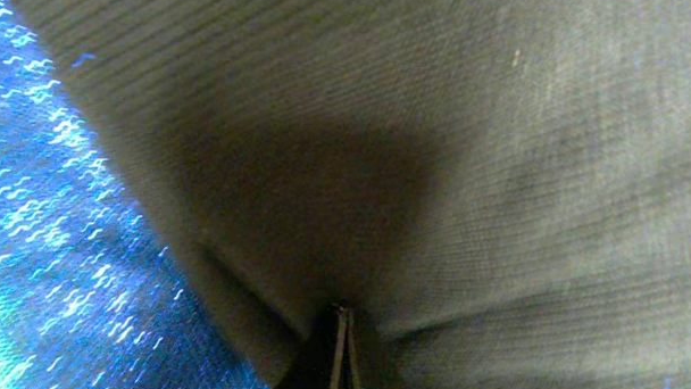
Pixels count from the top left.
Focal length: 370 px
Looking at point (551, 48) and point (405, 365), what sits nearer the lens is point (551, 48).
As the crow flies, point (175, 264) to point (325, 121) is 5.8 cm.
Between point (563, 229) and point (551, 48), the distance is 4.6 cm.
Point (325, 121) is at a depth of 9.1 cm.
The depth of point (147, 64) is 8.1 cm.
Measured point to point, point (291, 92) and point (405, 365) are 8.9 cm apart.
